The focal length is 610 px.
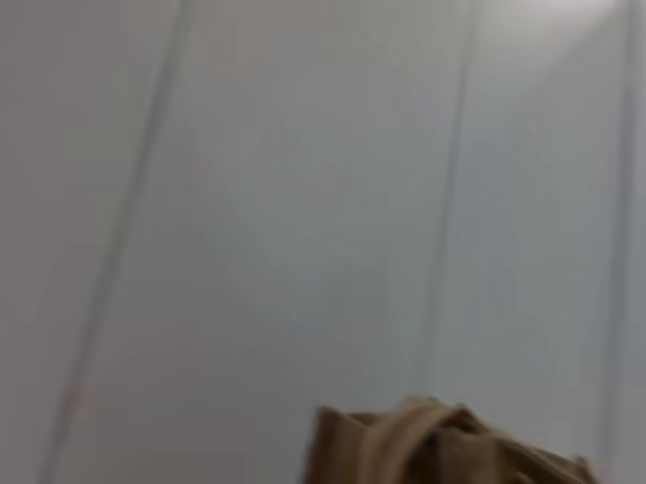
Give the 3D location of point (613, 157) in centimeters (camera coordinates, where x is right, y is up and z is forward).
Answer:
(51.1, 15.0, 106.9)

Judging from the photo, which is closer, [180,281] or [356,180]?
[180,281]

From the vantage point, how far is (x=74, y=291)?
22.51 inches

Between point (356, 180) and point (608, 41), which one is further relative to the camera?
point (608, 41)

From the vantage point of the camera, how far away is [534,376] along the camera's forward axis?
35.60 inches

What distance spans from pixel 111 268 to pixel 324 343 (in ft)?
0.836

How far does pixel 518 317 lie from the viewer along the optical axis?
0.897 m

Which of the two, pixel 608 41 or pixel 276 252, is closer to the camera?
pixel 276 252

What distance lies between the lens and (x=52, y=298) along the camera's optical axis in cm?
56.1

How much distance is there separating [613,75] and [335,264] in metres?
0.692

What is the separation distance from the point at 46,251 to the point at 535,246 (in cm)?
68.4

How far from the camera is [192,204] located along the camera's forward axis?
0.644 meters

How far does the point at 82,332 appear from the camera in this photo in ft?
1.873

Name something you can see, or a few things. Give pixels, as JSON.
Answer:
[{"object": "bag", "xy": [444, 454]}]

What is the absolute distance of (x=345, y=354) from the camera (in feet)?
2.383

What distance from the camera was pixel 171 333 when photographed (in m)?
0.615

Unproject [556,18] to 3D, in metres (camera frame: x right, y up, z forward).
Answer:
(0.392, 0.370, 1.014)

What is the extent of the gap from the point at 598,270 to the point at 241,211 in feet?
2.115
